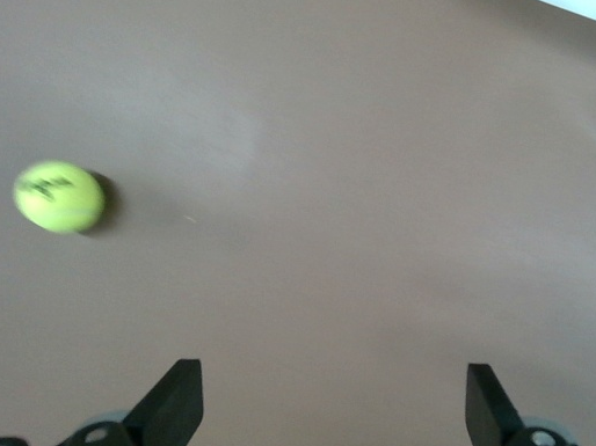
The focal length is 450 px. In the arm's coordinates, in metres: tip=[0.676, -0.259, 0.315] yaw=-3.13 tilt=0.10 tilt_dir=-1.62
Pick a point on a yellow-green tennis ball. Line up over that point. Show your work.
Yellow-green tennis ball: at (59, 196)
Where the gripper would land: (352, 278)
Error right in the picture ≈ -0.278 m
Error up in the picture ≈ 0.091 m
Picture right, in the arm's axes = (cos(yaw), sin(yaw)) = (cos(-3.13), sin(-3.13)) = (-1.000, -0.012)
Picture up, in the arm's axes = (-sin(yaw), cos(yaw)) = (0.012, -1.000)
Move = error right * picture right + error up * picture up = -0.278 * (-1.000, -0.012) + 0.091 * (0.012, -1.000) = (0.279, -0.088) m
Target = tip + move = (0.676, -0.259) + (0.279, -0.088) = (0.955, -0.347) m
Distance to move = sqrt(0.279^2 + (-0.088)^2) = 0.293 m
Lined up before moving (within 0.02 m)? 0.293 >= 0.02, so no
